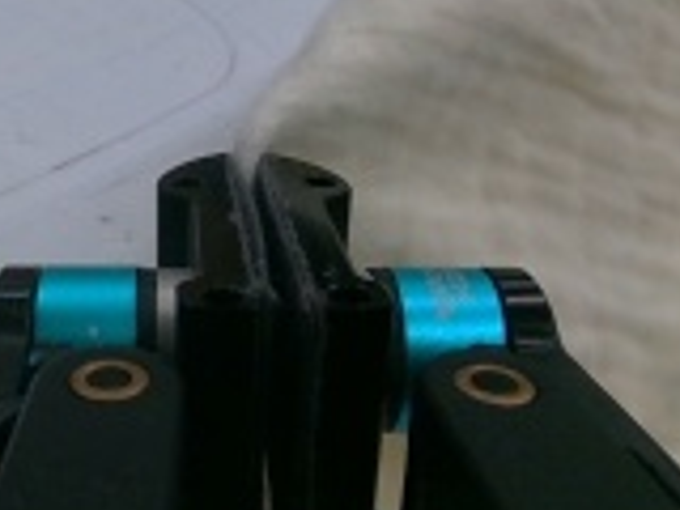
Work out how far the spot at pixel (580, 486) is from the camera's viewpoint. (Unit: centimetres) 6.6 centimetres
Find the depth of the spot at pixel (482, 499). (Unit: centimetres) 6.6 centimetres
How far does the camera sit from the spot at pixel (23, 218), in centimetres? 18.7 centimetres
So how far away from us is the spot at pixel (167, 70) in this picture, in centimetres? 23.7 centimetres
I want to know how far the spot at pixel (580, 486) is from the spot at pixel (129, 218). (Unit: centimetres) 14.6 centimetres
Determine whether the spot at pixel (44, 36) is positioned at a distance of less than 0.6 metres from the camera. yes
